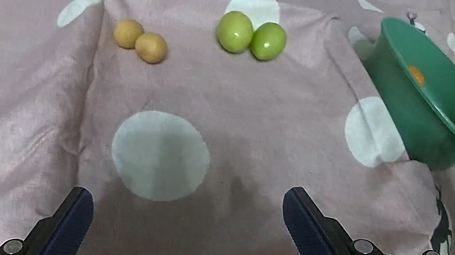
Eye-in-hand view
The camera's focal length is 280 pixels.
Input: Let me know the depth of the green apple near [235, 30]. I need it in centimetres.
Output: ~24.5 cm.
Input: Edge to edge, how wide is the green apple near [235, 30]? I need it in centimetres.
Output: ~3.5 cm.
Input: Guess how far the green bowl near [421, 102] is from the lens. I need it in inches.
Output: ~7.2 in.
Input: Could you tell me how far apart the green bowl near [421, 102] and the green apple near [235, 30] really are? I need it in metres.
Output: ~0.190 m.
